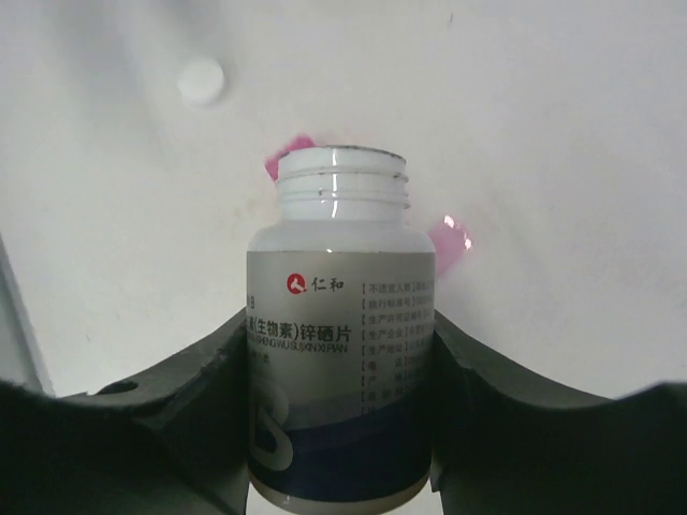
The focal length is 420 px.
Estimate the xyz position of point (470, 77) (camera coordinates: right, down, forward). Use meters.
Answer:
(0.098, -0.143, 0.324)

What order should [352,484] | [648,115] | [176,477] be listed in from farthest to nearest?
[648,115] > [352,484] > [176,477]

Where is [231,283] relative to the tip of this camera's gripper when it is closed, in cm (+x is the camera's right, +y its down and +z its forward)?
(-8.5, 0.0, 16.8)

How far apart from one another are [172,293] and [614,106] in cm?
36.4

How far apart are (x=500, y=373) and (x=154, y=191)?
12.64 inches

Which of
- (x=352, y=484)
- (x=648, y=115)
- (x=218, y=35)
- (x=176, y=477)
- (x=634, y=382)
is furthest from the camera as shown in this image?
(x=218, y=35)

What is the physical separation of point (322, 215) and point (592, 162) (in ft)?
0.94

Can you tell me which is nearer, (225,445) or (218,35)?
(225,445)

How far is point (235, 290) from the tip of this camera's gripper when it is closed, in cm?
18.6

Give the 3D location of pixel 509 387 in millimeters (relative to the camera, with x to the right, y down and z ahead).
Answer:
(29, 23, 74)

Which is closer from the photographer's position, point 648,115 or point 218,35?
point 648,115

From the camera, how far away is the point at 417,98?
0.33 m

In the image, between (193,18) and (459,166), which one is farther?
(193,18)

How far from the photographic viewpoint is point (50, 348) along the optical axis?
12.72 inches

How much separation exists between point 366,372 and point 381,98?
0.28 metres

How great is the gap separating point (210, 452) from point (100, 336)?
0.29 metres

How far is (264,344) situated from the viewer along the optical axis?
0.320 ft

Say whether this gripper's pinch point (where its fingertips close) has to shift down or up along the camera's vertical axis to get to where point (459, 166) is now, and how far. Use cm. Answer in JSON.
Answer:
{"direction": "up", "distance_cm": 8.8}

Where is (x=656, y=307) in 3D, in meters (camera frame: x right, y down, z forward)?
(0.216, 0.033, 0.287)

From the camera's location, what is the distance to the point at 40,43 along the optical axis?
1.196ft

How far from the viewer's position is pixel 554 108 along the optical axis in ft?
1.03

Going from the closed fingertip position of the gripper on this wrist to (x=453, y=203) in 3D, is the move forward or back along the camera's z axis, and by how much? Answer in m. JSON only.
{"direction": "forward", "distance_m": 0.161}

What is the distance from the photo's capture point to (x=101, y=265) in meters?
0.33

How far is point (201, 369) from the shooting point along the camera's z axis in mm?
85

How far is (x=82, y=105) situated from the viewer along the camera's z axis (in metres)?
0.35

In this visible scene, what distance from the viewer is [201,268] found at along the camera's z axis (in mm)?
321

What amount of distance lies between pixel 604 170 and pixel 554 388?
11.47 inches
